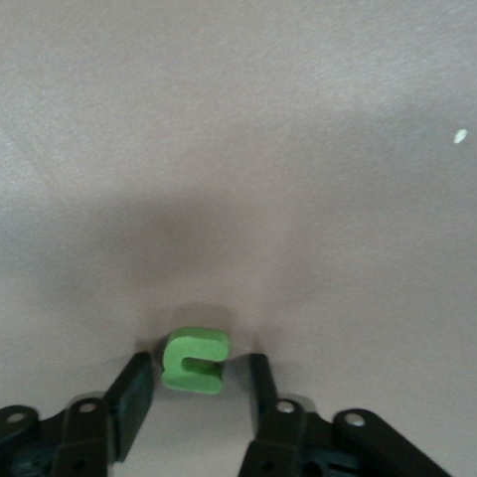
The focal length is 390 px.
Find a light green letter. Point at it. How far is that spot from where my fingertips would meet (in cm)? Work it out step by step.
Where the fingertips would meet: pixel (198, 388), depth ≈ 16.4 cm
Light green letter: pixel (195, 358), depth ≈ 15.2 cm
Forward = object depth − fingertip depth = 15.2 − 16.4 = -1.2 cm
Right of the fingertips ≈ -0.1 cm
Down from the fingertips ≈ -1.7 cm
Total distance = √(forward² + right² + down²) = √((-1.2)² + (-0.1)² + (-1.7)²) = 2.1 cm
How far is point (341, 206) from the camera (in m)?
0.139
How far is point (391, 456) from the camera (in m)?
0.093
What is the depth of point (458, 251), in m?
0.143
